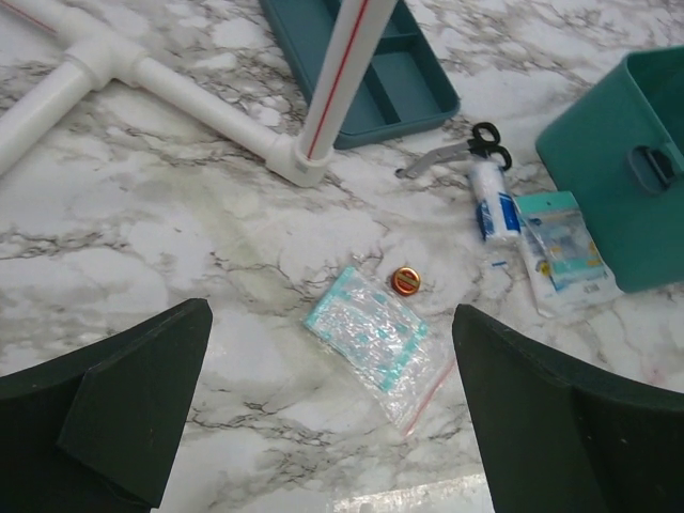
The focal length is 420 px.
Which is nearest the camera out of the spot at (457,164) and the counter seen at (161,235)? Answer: counter seen at (161,235)
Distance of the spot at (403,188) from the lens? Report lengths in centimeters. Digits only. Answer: 41.1
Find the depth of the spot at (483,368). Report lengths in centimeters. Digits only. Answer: 11.4
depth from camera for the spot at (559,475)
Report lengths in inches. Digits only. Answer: 2.9
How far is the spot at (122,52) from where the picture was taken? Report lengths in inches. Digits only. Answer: 13.2
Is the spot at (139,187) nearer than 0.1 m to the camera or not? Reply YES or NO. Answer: NO
